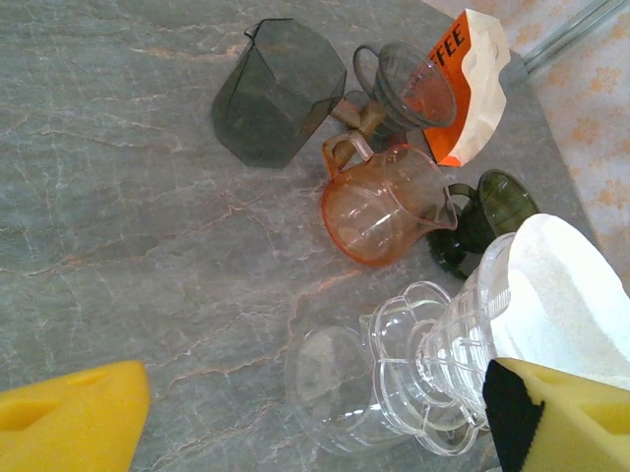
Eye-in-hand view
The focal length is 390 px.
Input: For a person facing the camera, which one is on their left, the orange-and-white paper packet at (x=468, y=88) or the smoky grey faceted cup at (x=281, y=93)?
Output: The orange-and-white paper packet
Input: Seen from the camera, does reaching the orange-and-white paper packet at (x=468, y=88) from its right put the hand between the smoky grey faceted cup at (x=281, y=93) and the orange-and-white paper packet at (x=468, y=88)?
Output: No
Input: In a depth visualization where nearer surfaces are drawn brighter, which would appear brighter, the orange-and-white paper packet at (x=468, y=88) or the smoky grey faceted cup at (x=281, y=93)?
Output: The smoky grey faceted cup
Input: Seen from the wrist camera, if the arm fetches the smoky grey funnel-shaped dripper at (x=409, y=88) and brings it back to the gripper's starting point, is the trip out a move to the left?
Output: No
Input: If the arm jogs its gripper a bit to the left in the camera image, does that move it away from or toward the smoky grey funnel-shaped dripper at (x=409, y=88)?
Output: Away from
Input: Under the convention that brightness falls off with distance from the lens in a depth image, which object shows up more brightly, the smoky grey faceted cup at (x=281, y=93) or the smoky grey funnel-shaped dripper at (x=409, y=88)?
Output: The smoky grey faceted cup
